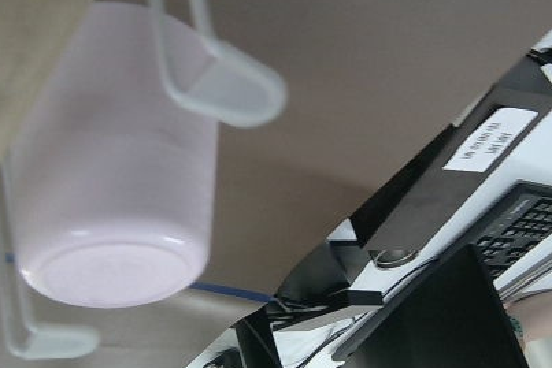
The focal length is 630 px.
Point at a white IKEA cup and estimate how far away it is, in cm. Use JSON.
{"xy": [110, 164], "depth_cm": 17.8}
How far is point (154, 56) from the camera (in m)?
0.20
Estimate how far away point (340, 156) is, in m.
0.45
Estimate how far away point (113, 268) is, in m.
0.19
